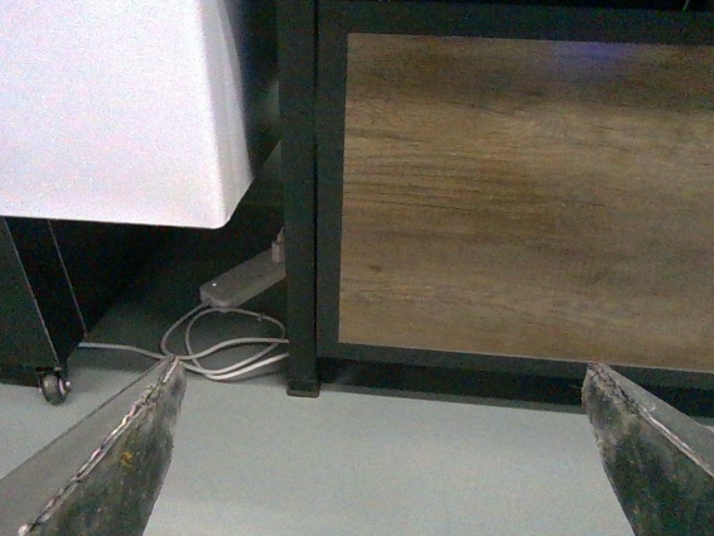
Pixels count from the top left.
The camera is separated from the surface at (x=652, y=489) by 8.2 cm.
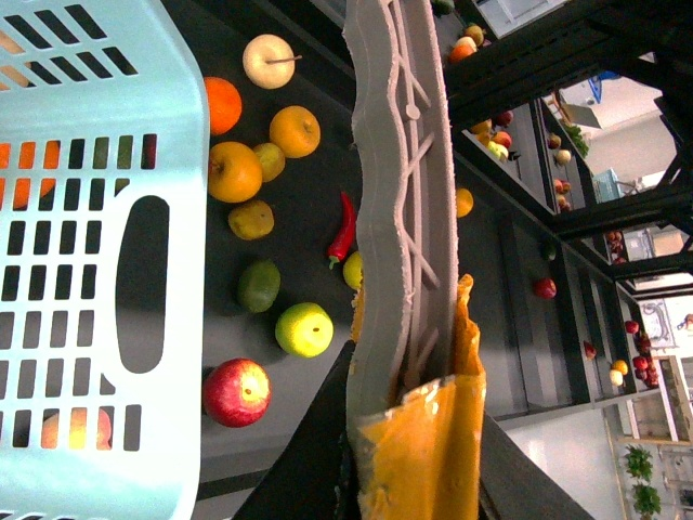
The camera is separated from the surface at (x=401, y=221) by 6.9 cm.
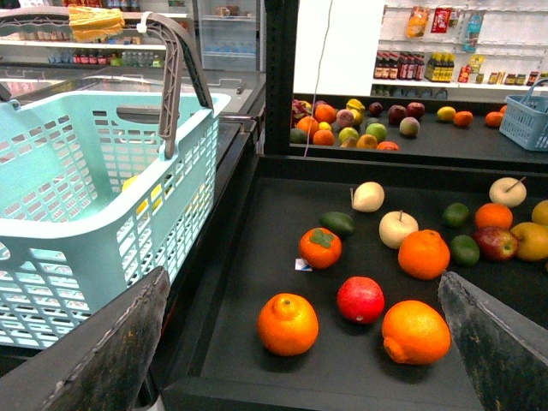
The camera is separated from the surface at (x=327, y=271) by 70.0 cm.
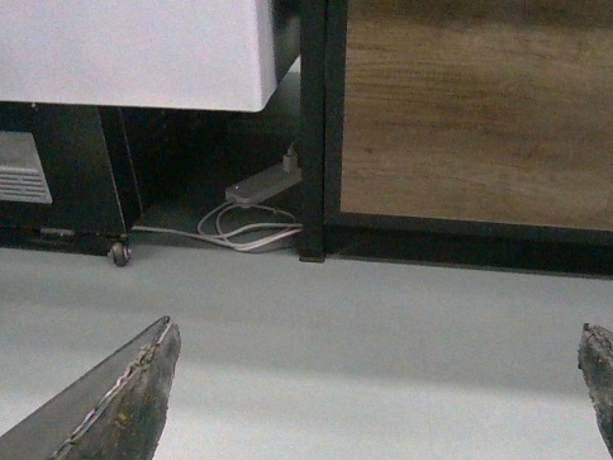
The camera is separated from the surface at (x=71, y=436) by 6.8 cm.
